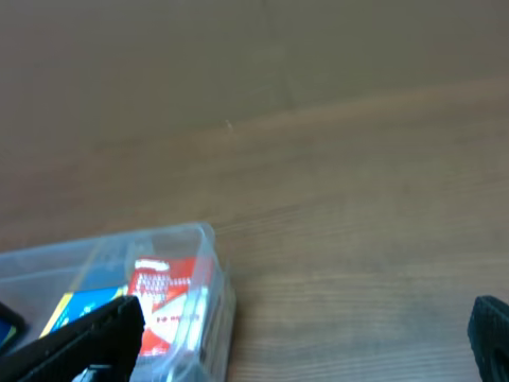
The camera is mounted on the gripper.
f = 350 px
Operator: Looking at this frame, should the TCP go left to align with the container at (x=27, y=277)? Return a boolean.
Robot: true
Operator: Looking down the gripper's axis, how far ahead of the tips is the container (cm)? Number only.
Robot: 21
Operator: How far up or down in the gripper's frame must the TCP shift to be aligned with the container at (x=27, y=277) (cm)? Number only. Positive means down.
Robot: 16
